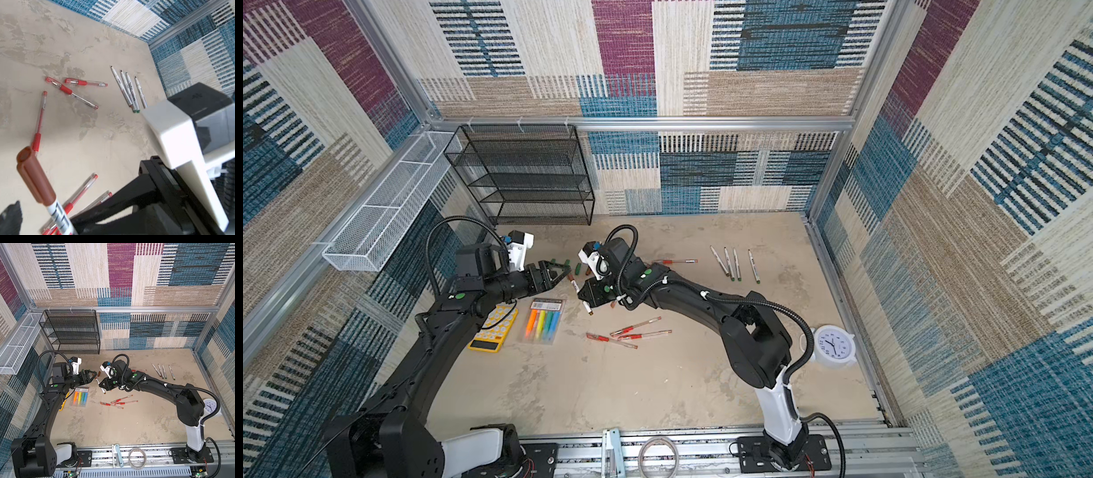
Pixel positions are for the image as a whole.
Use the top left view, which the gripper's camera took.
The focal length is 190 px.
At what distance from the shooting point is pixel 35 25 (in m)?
0.389

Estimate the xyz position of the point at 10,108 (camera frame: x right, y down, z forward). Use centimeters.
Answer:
(-18.1, -1.3, 29.3)

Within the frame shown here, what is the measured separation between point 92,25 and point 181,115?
54.7 centimetres

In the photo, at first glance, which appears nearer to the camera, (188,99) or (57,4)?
(188,99)

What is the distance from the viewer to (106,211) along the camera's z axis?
0.532 feet

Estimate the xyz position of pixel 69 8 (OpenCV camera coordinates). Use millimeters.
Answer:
(-146, -307, 538)

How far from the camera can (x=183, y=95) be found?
132 millimetres

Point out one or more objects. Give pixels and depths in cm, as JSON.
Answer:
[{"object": "brown cap", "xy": [35, 176], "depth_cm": 11.0}]

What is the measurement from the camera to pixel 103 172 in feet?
1.362

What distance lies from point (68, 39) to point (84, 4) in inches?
6.23

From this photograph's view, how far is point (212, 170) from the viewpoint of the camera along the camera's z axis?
0.138 metres

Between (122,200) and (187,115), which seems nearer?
(187,115)

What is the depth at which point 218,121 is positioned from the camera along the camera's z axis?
4.63 inches

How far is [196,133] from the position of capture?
4.57 inches

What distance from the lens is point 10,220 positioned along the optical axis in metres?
0.077

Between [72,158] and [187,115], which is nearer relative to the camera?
[187,115]

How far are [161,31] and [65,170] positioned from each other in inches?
28.68

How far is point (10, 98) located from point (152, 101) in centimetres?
51.9
